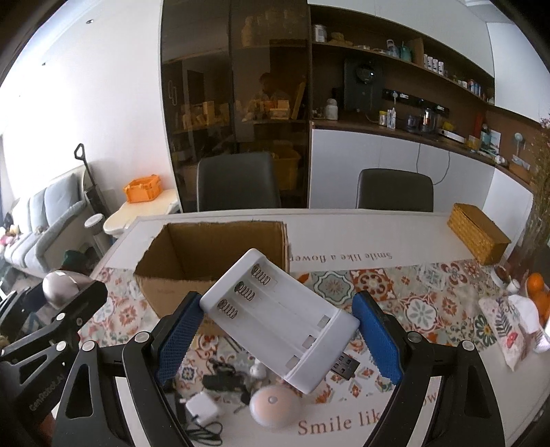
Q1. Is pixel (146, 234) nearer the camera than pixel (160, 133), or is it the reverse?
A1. Pixel (146, 234)

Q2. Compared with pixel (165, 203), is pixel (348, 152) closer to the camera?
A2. Yes

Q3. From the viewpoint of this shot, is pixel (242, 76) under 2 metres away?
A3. Yes

